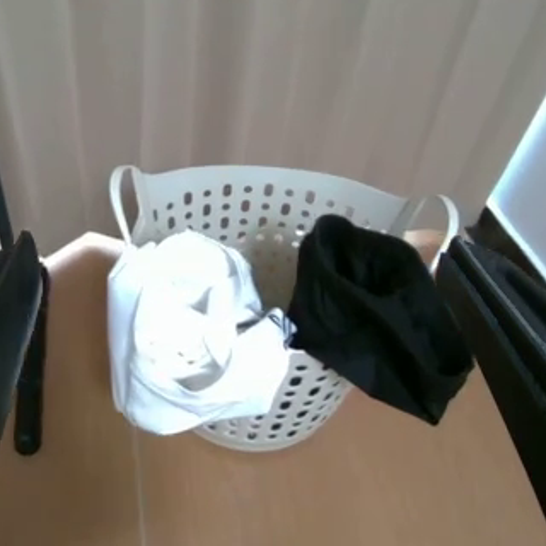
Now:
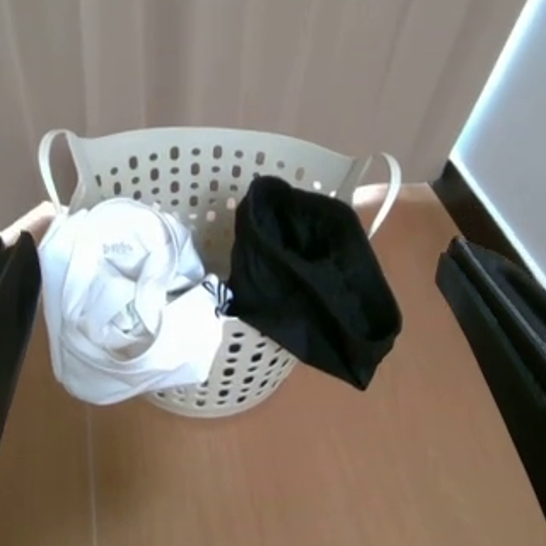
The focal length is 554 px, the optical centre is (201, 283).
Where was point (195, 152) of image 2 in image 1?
[247, 190]
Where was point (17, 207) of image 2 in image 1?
[65, 237]
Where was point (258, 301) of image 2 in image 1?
[323, 335]
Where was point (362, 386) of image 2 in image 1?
[434, 421]
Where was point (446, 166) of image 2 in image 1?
[483, 212]
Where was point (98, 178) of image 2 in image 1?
[155, 212]
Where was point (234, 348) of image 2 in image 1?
[295, 382]
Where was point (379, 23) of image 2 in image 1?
[424, 71]
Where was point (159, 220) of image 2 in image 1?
[224, 254]
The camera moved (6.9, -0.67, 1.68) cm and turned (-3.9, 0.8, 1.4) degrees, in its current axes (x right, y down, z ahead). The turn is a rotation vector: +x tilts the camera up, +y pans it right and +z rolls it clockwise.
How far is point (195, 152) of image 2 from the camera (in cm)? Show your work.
In image 1: (247, 190)
Lens distortion: small
Corrected for the turn = (247, 190) rotated by (3.9, -0.8, -1.4) degrees = (237, 150)
Disparity in x = 237 - 195 = 42 px
Pixels from centre = 237 - 201 = 36 px
Depth = (focal length × move right - pixels from centre × move ahead) / disparity = (554 × 6.9 - 36 × 1.68) / 42 = (3822.6 - 60.48) / 42 = 3762.12 / 42 = 89.6 cm
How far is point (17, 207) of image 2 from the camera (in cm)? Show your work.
In image 1: (65, 237)
Lens distortion: small
Corrected for the turn = (65, 237) rotated by (3.9, -0.8, -1.4) degrees = (54, 202)
Disparity in x = 54 - 17 = 37 px
Pixels from centre = 54 - 201 = -147 px
Depth = (focal length × move right - pixels from centre × move ahead) / disparity = (554 × 6.9 - (-147) × 1.68) / 37 = (3822.6 - (-246.96)) / 37 = 4069.56 / 37 = 110.0 cm
